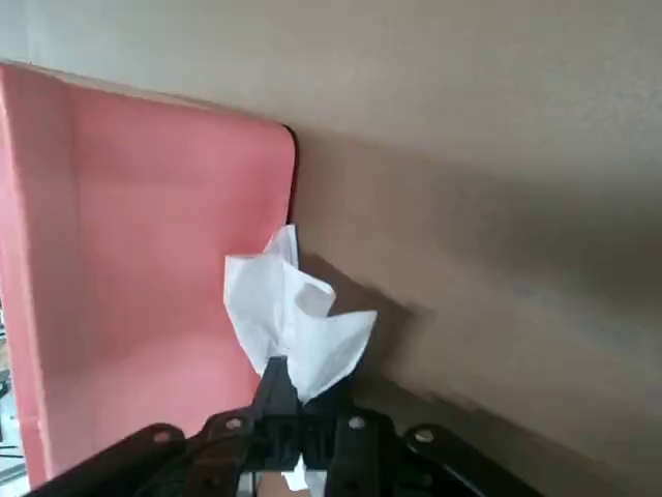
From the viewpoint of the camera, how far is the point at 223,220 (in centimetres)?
16.2

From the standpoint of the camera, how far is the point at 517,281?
113 millimetres

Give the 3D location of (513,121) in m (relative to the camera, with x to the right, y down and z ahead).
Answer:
(0.049, -0.036, 0.108)

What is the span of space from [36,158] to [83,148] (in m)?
0.012

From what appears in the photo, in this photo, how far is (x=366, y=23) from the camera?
0.464ft

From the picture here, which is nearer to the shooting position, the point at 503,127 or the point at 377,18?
the point at 503,127

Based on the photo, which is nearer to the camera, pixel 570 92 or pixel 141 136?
pixel 570 92

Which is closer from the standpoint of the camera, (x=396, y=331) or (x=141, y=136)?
(x=141, y=136)

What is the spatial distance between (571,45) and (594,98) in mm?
15

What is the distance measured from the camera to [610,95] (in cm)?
9.1

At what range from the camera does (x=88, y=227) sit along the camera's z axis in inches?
4.91

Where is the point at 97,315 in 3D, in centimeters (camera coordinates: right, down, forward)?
(-8.1, 2.2, 13.7)

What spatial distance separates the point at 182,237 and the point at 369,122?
0.269ft

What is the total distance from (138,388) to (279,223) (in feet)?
0.296

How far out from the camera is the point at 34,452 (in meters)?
0.340

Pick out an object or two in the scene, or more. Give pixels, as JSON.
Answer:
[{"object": "white crumpled tissue", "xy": [294, 321]}]

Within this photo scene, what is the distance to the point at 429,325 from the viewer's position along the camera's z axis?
0.137 meters

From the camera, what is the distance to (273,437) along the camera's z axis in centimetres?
11.2
